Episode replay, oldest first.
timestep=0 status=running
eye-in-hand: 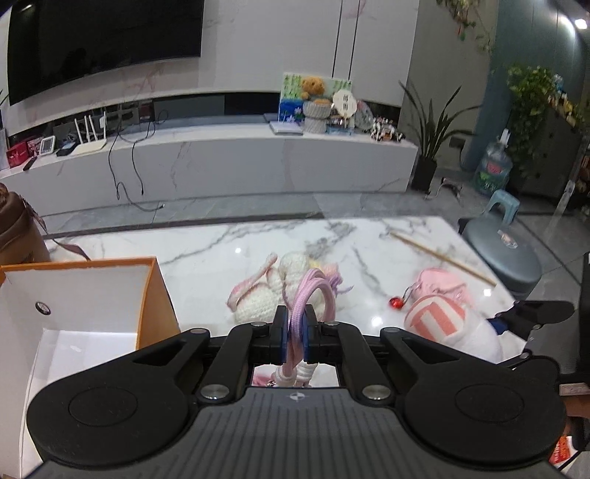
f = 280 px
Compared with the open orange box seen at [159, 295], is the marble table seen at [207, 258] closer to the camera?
nope
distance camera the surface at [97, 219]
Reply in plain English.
In camera coordinates, the surface at [97, 219] has a depth of 109.1cm.
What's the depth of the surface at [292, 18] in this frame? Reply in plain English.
The z-distance from the camera to the surface at [292, 18] is 103.3cm.
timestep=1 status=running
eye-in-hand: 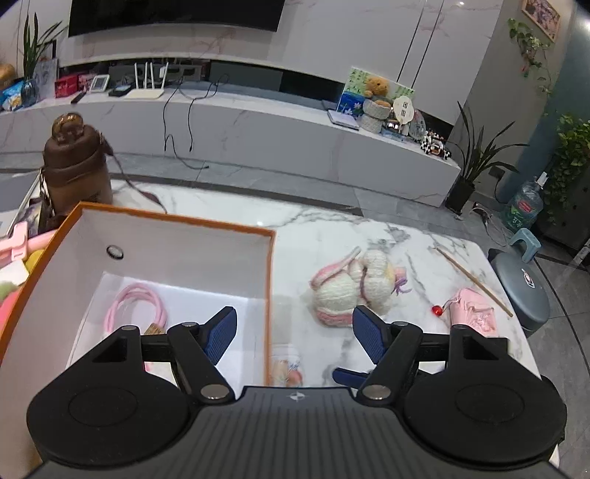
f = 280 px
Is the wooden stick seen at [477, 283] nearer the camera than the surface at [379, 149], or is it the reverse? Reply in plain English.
Weighing the wooden stick seen at [477, 283] against the surface at [379, 149] for camera distance, the nearer is the wooden stick seen at [477, 283].
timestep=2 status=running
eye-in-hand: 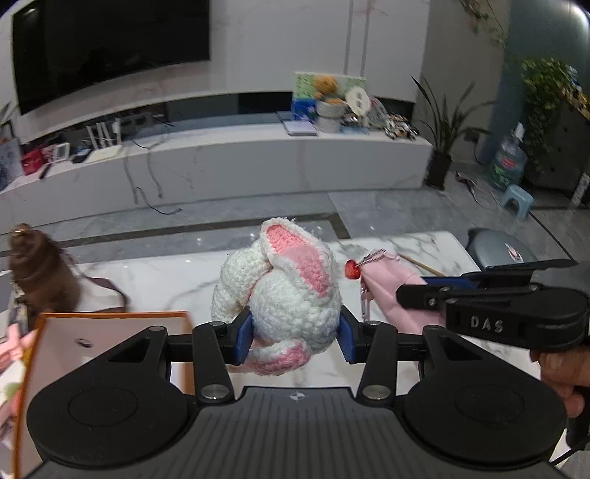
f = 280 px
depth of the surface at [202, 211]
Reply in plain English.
Measured from the camera, the surface at [202, 211] is 127.2cm away.
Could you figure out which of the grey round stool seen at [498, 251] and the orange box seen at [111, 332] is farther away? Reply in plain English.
Checking the grey round stool seen at [498, 251] against the orange box seen at [111, 332], the farther from the camera turns out to be the grey round stool.
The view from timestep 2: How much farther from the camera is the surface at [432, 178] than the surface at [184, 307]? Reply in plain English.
The additional distance from the camera to the surface at [432, 178], beyond the surface at [184, 307], is 116.8cm.
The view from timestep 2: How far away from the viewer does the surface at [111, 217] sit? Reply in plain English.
Looking through the camera, the surface at [111, 217] is about 121.2cm away.
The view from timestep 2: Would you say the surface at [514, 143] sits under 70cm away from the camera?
nope
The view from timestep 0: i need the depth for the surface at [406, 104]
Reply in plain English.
The surface at [406, 104] sits 146.8cm from the camera.
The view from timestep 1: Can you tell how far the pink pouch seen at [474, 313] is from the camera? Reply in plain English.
The camera is separated from the pink pouch seen at [474, 313] by 35.8cm.
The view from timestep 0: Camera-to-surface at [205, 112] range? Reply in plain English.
Looking through the camera, the surface at [205, 112] is about 128.7cm away.
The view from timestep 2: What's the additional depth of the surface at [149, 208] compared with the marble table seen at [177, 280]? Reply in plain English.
Seen from the camera, the surface at [149, 208] lies further off than the marble table seen at [177, 280] by about 84.1cm.
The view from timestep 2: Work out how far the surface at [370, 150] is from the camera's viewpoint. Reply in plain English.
Along the camera's viewing axis, the surface at [370, 150] is 132.9cm out.
